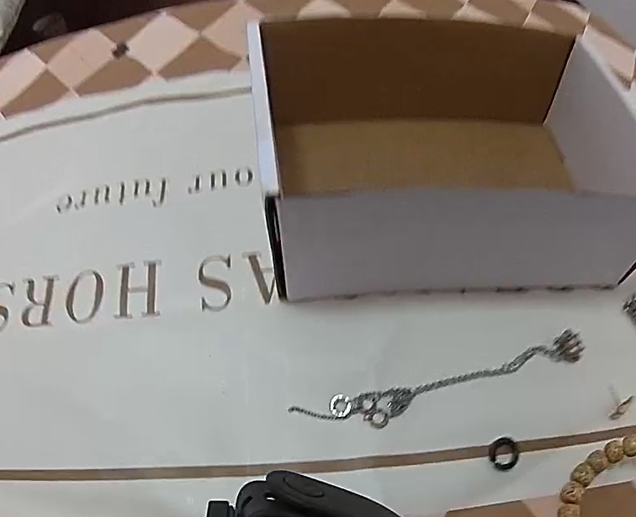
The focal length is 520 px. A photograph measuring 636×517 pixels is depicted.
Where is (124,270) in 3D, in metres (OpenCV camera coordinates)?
(-0.092, 0.004, 0.237)

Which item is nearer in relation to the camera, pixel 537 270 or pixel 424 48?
pixel 537 270

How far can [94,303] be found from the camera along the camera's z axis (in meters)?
0.228

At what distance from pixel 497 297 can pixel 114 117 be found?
24.4 cm

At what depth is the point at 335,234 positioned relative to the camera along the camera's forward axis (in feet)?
0.631

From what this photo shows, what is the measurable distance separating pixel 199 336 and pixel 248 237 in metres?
0.056

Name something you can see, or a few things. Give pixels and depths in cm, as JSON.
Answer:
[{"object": "open white cardboard box", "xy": [453, 146], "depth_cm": 28.3}]

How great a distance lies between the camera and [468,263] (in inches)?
8.56

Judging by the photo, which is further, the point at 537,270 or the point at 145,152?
the point at 145,152

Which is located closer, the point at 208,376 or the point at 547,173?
the point at 208,376

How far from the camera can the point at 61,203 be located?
0.264 meters

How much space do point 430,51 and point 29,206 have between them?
237 millimetres

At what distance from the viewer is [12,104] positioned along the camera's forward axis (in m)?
0.321

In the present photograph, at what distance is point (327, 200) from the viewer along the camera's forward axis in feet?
0.574

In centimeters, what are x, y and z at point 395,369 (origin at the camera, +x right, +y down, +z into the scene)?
(3.3, 4.5, 21.2)

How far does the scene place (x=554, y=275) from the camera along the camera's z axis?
0.230 m

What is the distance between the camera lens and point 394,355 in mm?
216

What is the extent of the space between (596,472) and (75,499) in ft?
0.737
